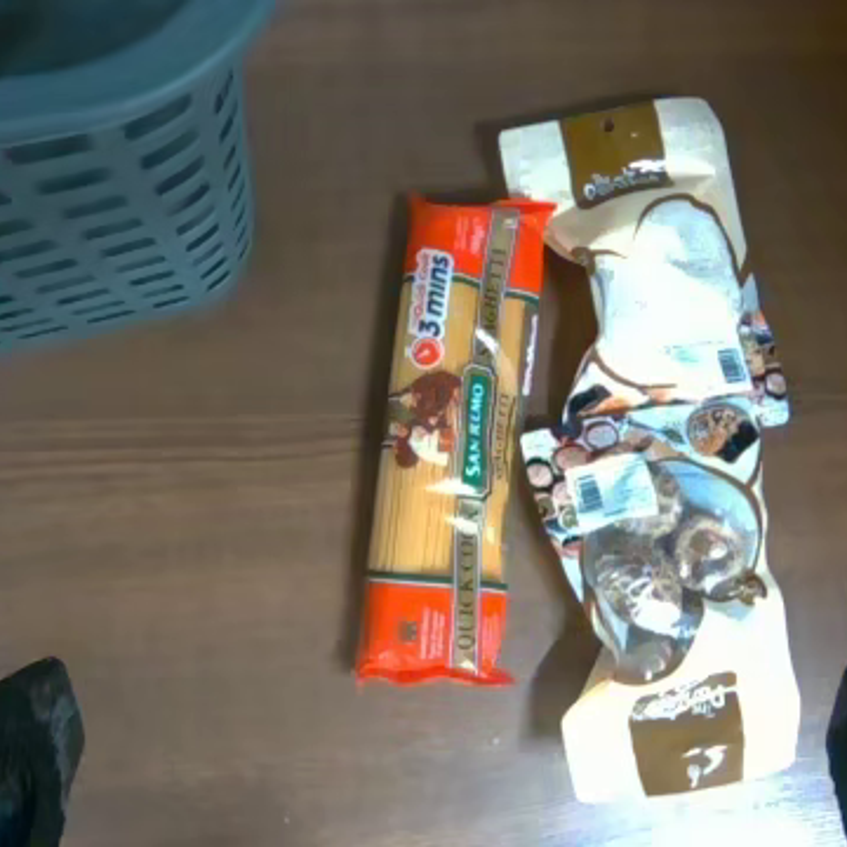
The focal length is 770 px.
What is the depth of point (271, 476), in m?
0.468
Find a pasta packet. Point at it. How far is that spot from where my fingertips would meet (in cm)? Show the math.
Where the fingertips would meet: pixel (455, 701), depth: about 9.5 cm
Pasta packet: pixel (643, 469), depth: about 46.8 cm
Ahead = object depth - fingertip depth = 46.8 - 9.5 = 37.3 cm
Right of the fingertips: about 11.4 cm
Down from the fingertips: about -0.5 cm
Total distance = sqrt(ahead^2 + right^2 + down^2) = sqrt(37.3^2 + 11.4^2 + (-0.5)^2) = 39.0 cm
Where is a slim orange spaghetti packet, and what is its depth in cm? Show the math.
Position in the image: (467, 328)
Edges: (433, 679), (473, 208)
Size in the image = sqrt((473 - 433)^2 + (679 - 208)^2) = 473 px
Real size: about 28.0 cm
Depth = focal length * real size / size in the image = 770 * 28.0 / 473 = 45.6 cm
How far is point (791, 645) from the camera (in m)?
0.487
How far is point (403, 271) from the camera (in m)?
0.502
